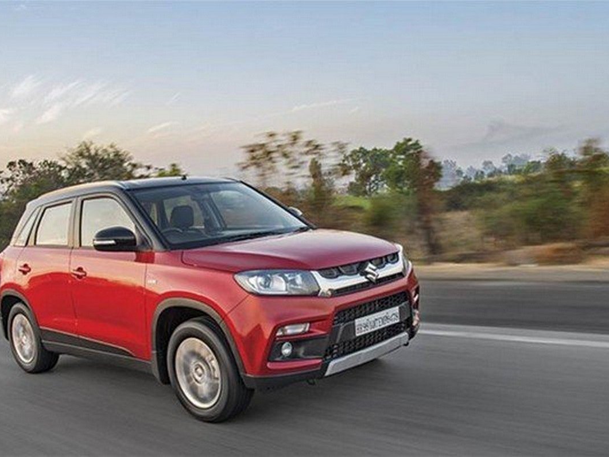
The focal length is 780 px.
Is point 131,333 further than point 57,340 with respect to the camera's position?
No

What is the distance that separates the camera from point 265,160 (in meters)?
15.1

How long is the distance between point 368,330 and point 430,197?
32.2 ft

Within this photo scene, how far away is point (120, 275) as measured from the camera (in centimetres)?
562

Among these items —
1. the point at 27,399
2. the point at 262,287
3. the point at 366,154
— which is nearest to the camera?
the point at 262,287

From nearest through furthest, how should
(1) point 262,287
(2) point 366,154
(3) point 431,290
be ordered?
(1) point 262,287
(3) point 431,290
(2) point 366,154

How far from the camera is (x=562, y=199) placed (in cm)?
1301

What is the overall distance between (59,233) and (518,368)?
392 centimetres

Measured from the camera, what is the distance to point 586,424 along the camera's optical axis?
445 centimetres

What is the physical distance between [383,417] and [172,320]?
159 cm

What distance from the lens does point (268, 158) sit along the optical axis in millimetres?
15041

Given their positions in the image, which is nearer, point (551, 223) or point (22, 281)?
point (22, 281)

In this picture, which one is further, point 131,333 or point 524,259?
point 524,259

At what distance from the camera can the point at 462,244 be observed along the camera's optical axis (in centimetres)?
1423

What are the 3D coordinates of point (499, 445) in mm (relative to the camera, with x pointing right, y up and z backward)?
(1064, -1185, -4225)

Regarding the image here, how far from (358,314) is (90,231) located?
2.50 meters

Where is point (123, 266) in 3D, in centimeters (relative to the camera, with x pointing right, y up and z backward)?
(-131, -27, -560)

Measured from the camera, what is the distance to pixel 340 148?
14578 millimetres

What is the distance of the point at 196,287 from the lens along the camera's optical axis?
16.3 feet

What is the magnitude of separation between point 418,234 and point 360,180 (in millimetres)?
1521

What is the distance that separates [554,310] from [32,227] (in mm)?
5207

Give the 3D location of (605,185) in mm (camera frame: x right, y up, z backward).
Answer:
(4750, 683, -12158)

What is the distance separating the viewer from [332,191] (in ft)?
48.8
